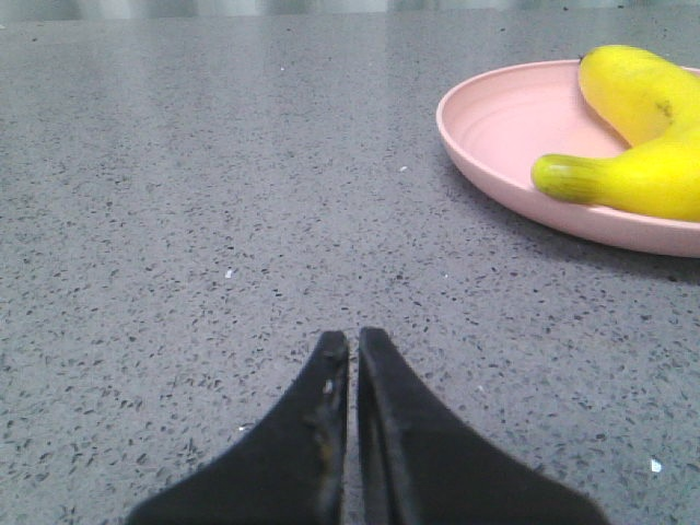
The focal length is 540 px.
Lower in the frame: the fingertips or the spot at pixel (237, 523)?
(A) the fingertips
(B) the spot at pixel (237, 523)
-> (B)
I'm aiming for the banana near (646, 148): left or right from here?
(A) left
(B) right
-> (B)
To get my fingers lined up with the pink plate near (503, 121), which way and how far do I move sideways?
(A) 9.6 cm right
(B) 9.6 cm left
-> (A)
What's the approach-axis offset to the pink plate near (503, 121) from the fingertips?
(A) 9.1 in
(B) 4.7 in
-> (A)
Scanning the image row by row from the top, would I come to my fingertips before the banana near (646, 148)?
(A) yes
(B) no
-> (B)
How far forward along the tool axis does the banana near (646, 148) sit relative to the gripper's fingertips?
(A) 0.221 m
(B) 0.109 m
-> (B)
